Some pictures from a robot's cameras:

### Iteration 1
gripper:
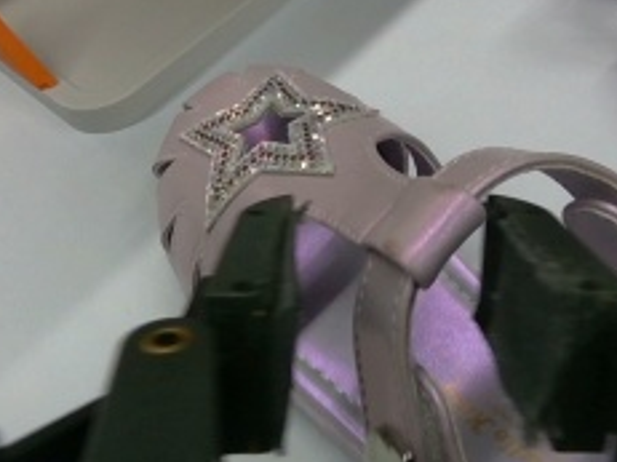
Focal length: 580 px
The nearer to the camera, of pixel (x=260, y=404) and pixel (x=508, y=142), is pixel (x=260, y=404).

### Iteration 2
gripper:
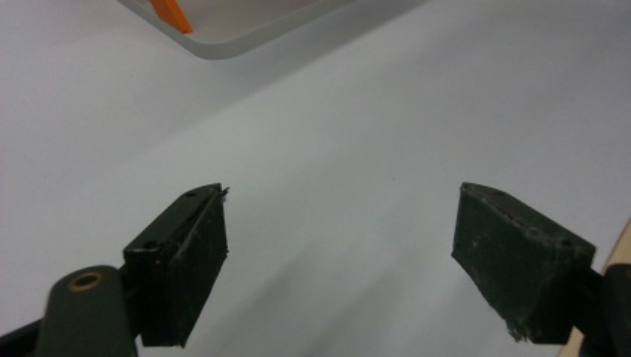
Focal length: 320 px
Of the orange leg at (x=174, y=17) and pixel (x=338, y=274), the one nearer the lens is pixel (x=338, y=274).
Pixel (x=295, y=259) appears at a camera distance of one hundred thirty-three millimetres.
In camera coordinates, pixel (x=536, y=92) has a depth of two hundred three millimetres.
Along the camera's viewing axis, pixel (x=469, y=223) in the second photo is eighty-four millimetres out.
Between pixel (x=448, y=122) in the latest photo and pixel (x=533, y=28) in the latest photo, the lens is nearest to pixel (x=448, y=122) in the latest photo.
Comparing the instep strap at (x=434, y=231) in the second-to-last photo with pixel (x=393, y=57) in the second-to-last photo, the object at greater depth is pixel (x=393, y=57) in the second-to-last photo.
